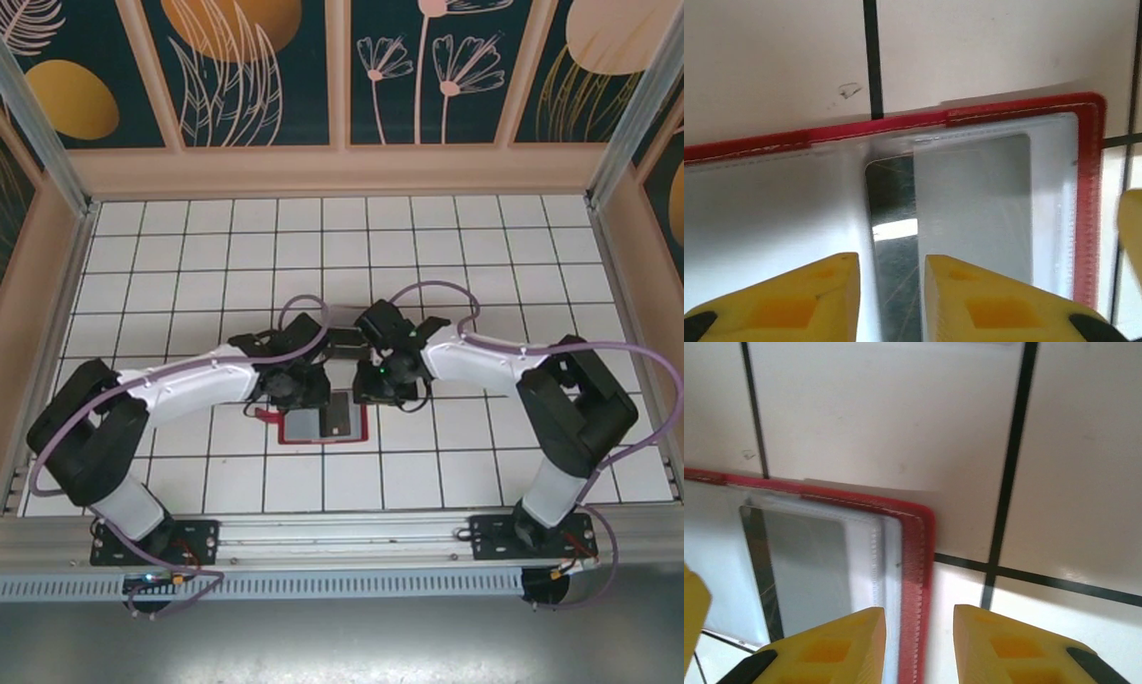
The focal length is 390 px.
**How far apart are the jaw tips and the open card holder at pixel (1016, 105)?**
2.8 inches.

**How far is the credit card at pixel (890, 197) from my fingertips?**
1.1 inches.

